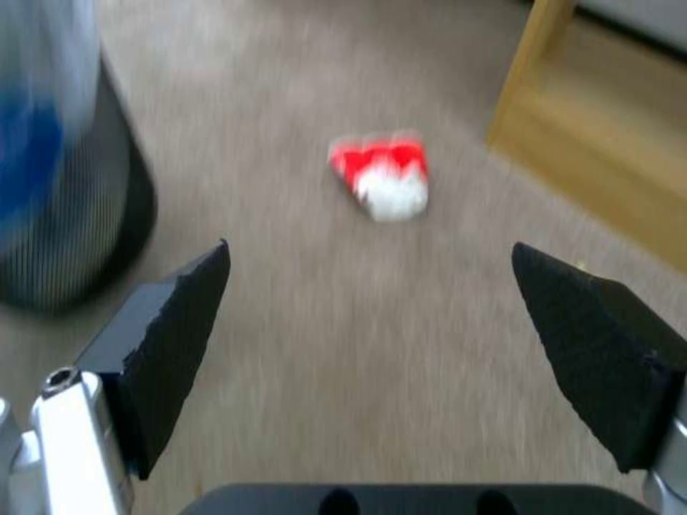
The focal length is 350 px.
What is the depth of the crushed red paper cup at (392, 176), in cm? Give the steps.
True size ≈ 13.9 cm
Edge pixels: (344, 182), (427, 173)
Apparent size = √((427 − 344)² + (182 − 173)²) = 83 px
Distance = focal length × true size / apparent size = 350 × 13.9 / 83 = 58.6 cm
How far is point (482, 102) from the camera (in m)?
0.782
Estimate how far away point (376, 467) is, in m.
0.376
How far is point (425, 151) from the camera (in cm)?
66.6
